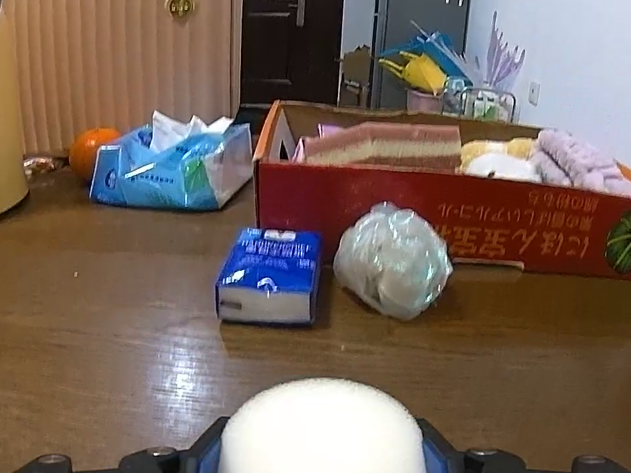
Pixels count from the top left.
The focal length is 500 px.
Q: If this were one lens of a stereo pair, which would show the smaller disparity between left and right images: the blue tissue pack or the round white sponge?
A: The blue tissue pack
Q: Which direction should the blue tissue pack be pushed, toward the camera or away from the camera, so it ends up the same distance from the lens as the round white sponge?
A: Toward the camera
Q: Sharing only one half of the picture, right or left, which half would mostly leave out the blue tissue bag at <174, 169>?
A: Right
